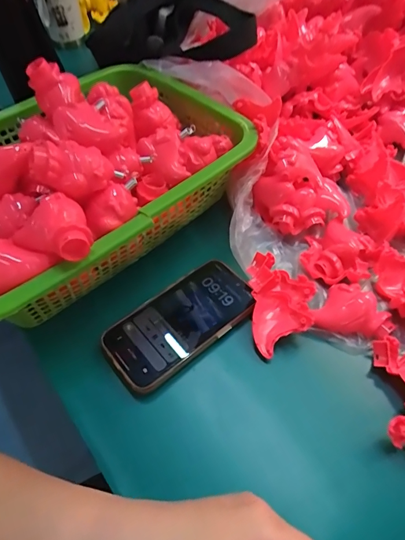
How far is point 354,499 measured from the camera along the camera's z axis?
287 mm

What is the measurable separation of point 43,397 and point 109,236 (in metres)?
1.036

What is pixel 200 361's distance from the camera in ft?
1.159

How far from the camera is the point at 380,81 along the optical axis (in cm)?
48.0

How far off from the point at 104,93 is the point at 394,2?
390mm

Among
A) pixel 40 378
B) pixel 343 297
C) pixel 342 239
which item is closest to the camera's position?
pixel 343 297

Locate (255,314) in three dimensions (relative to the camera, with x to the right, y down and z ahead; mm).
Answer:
(49, 42, 351)

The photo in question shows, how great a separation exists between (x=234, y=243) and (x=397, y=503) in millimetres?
251

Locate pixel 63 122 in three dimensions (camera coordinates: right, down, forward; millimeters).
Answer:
(-125, -133, 341)

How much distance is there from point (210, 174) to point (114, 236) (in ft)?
0.372

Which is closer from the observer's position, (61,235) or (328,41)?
(61,235)

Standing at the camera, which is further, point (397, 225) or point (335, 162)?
point (335, 162)

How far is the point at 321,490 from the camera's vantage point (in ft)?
0.966

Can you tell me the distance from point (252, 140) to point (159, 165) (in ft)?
0.331

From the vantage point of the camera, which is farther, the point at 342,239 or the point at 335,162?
the point at 335,162

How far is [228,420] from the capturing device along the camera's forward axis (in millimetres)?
330

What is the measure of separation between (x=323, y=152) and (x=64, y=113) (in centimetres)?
28.1

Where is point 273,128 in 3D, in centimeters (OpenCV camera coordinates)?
(7.8, -15.6, 41.5)

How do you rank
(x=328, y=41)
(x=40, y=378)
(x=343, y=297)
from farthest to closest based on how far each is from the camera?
(x=40, y=378)
(x=328, y=41)
(x=343, y=297)

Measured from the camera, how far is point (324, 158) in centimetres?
44.2

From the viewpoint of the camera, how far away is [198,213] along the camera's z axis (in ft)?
1.427

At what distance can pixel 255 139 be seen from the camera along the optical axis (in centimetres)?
39.5

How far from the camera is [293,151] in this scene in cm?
39.1
